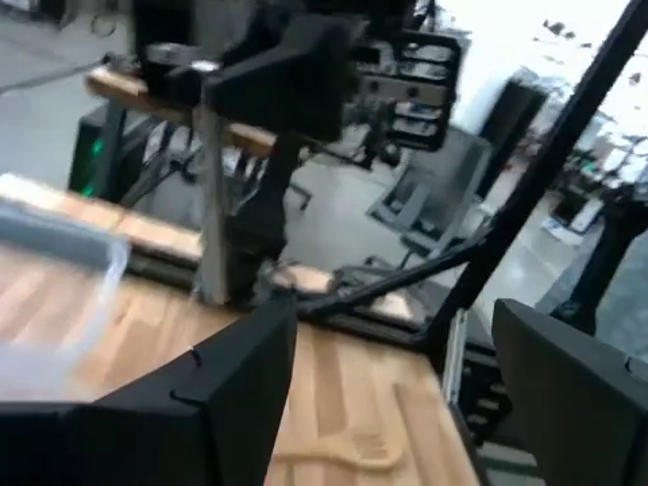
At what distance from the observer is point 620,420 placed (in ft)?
0.20

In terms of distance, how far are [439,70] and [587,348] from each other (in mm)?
177

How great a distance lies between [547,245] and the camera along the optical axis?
4849 mm

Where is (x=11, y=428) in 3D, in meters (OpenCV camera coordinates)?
(-0.025, 0.015, 0.037)

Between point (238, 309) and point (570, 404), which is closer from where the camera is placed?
point (570, 404)

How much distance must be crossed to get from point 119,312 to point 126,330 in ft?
0.11

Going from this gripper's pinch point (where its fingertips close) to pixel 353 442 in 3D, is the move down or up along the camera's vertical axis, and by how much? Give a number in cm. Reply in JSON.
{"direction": "down", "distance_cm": 23.2}

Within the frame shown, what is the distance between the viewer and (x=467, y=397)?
33.37 inches

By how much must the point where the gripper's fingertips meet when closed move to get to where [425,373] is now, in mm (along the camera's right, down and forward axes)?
(160, 207, 641)

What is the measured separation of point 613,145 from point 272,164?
430.2 cm

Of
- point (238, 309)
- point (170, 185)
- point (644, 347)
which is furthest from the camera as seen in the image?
point (170, 185)

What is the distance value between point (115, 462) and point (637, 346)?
2.69 m

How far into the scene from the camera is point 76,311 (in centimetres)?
57.4

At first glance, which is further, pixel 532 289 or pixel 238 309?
pixel 532 289

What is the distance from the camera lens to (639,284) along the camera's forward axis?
7.000 ft

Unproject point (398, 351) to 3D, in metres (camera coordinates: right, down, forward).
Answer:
(0.135, 0.194, 0.772)

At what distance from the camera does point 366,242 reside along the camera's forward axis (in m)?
3.23

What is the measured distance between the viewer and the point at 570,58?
3.66 metres

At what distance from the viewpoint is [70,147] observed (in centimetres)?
273.3

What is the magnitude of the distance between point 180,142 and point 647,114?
386.5 cm

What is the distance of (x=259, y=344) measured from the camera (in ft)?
0.26

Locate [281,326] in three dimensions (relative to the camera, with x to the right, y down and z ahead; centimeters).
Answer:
(-0.9, 1.7, 9.0)

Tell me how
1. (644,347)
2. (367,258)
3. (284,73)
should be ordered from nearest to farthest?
(284,73) → (644,347) → (367,258)

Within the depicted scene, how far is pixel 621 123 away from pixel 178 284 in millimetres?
4434

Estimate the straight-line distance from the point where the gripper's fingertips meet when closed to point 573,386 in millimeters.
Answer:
45

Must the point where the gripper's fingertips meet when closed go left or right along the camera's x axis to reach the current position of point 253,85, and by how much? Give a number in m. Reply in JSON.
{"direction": "left", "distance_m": 0.049}

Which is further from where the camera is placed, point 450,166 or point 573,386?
point 450,166
